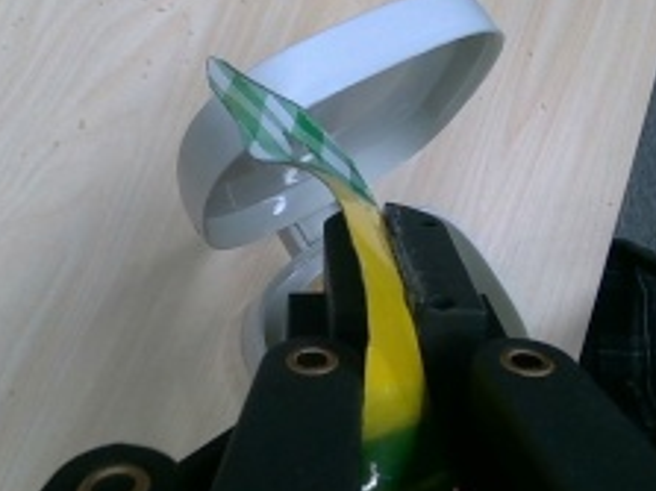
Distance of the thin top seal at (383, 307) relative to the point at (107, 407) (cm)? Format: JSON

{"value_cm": 20.6}

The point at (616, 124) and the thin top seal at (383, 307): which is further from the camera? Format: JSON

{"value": "point at (616, 124)"}

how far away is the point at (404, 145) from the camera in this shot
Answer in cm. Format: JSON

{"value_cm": 17.9}

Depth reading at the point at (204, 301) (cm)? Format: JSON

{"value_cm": 27.5}

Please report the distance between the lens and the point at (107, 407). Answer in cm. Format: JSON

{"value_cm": 25.9}

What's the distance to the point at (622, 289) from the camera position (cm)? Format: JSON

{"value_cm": 41.7}

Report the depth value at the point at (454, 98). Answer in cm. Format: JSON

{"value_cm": 16.1}

